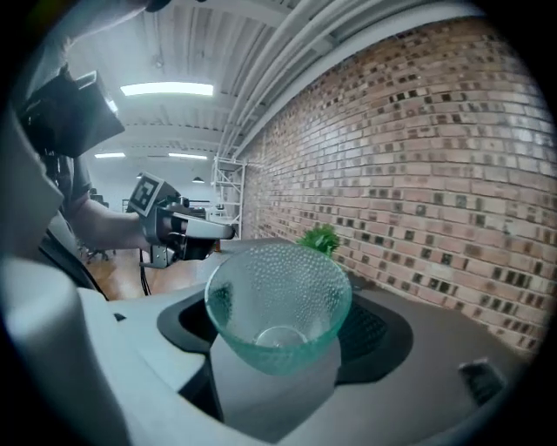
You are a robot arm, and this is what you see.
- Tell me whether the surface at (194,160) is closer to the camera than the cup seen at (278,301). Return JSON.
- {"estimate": false}
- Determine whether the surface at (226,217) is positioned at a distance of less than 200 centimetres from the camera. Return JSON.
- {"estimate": false}
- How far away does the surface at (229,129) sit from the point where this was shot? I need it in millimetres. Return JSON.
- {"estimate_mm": 2257}
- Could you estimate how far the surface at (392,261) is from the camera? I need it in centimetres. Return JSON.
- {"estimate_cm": 51.1}
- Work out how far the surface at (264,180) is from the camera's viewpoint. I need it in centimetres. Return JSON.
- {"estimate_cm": 178.9}
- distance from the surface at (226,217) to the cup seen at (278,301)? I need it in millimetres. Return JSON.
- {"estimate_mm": 3250}
